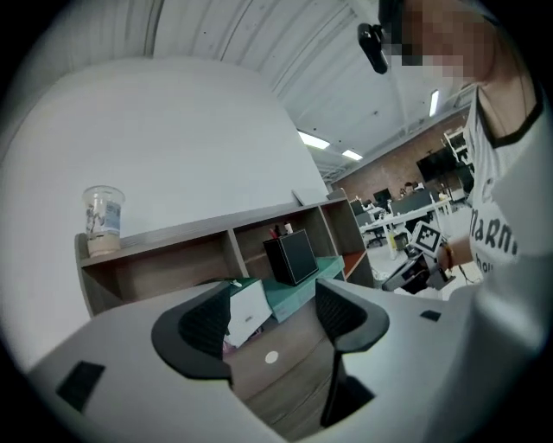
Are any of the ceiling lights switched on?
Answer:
Yes, some are lit.
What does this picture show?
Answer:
A fisheye view past a gripper's dark fingers shows a wooden shelf unit with a clear cup on top and a black box in it, a person in a white top, and desks with monitors in the background.
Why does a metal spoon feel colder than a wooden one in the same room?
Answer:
Metal conducts heat away from your hand faster than wood does, so it feels colder even at the same temperature.
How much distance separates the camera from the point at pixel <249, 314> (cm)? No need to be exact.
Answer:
approximately 16 cm
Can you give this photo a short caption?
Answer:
A gripper's view of wooden shelving and a busy workspace, with a person standing at the right.
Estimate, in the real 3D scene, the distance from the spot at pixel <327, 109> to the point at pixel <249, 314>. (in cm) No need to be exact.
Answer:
approximately 276 cm
